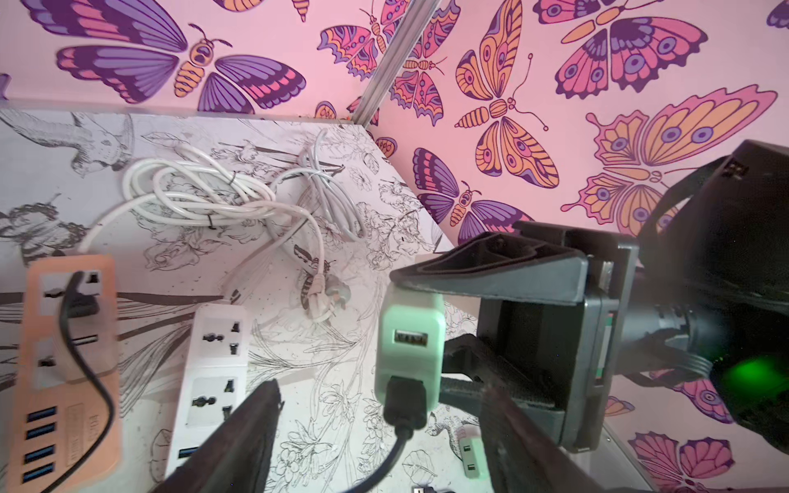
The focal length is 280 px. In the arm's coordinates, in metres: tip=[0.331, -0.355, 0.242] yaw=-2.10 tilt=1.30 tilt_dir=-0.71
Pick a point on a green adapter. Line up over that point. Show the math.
Green adapter: pixel (409, 341)
Going straight down, the gripper lands at: (238, 477)
Error right in the image ~ 0.008 m
Error up in the image ~ 0.018 m
Image right, in the arm's axes = (cos(yaw), sin(yaw)) = (cos(-2.10), sin(-2.10)) = (-0.505, -0.863)
Image up, in the arm's axes = (-sin(yaw), cos(yaw)) = (0.863, -0.505)
Move = error right * image right + error up * image up = 0.008 * (-0.505, -0.863) + 0.018 * (0.863, -0.505) = (0.011, -0.016) m
Target = tip + move = (0.331, -0.355) + (0.011, -0.016) = (0.342, -0.371) m
Distance to move = sqrt(0.011**2 + (-0.016)**2) = 0.019 m
Lined up to begin with (within 0.02 m)? 0.019 < 0.02, so yes
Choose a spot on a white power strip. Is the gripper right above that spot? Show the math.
White power strip: pixel (213, 376)
Going straight down, the gripper lands at: (238, 477)
Error right in the image ~ -0.047 m
Error up in the image ~ 0.059 m
Image right, in the arm's axes = (cos(yaw), sin(yaw)) = (cos(-2.10), sin(-2.10)) = (-0.505, -0.863)
Image up, in the arm's axes = (-sin(yaw), cos(yaw)) = (0.863, -0.505)
Move = error right * image right + error up * image up = -0.047 * (-0.505, -0.863) + 0.059 * (0.863, -0.505) = (0.075, 0.011) m
Target = tip + move = (0.331, -0.355) + (0.075, 0.011) = (0.406, -0.344) m
Distance to move = sqrt(0.075**2 + 0.011**2) = 0.076 m
Lined up (within 0.02 m)? 0.076 >= 0.02, so no
